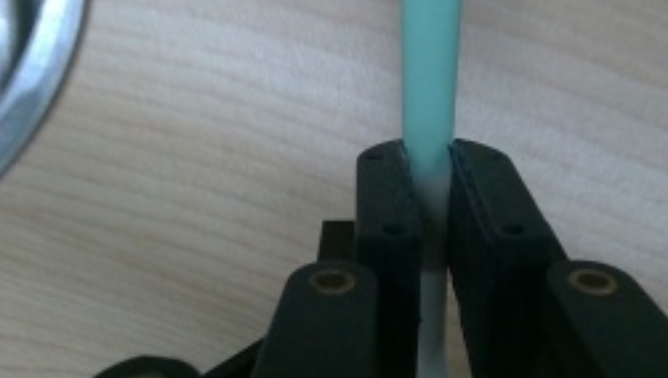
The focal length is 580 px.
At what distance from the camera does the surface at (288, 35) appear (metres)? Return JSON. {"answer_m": 0.142}
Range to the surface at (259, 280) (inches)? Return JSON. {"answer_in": 5.6}
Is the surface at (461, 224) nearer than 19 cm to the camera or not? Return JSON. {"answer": true}
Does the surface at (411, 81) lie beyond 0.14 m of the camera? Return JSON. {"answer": false}
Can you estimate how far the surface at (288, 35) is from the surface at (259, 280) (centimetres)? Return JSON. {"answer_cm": 6.0}
